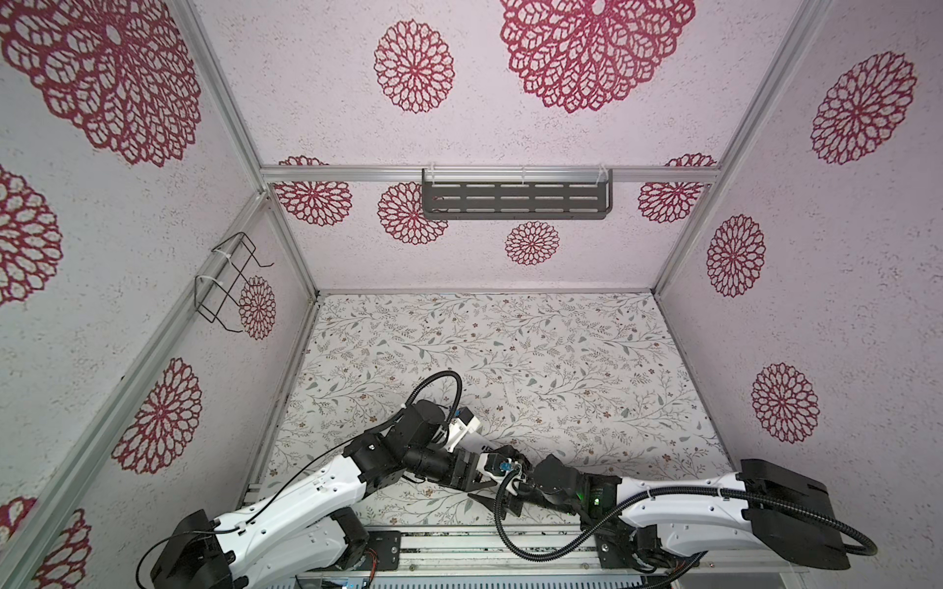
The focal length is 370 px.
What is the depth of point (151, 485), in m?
0.644
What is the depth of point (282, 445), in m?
0.900
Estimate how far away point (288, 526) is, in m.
0.469
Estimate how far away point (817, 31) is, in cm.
70.9
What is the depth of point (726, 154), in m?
0.913
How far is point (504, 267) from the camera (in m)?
1.222
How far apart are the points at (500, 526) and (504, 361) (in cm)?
53.9
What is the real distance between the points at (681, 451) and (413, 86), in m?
1.057
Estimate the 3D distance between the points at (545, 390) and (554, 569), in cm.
41.3
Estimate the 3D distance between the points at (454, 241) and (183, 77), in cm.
70.1
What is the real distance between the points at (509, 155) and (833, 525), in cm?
89.2
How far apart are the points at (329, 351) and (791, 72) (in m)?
1.286
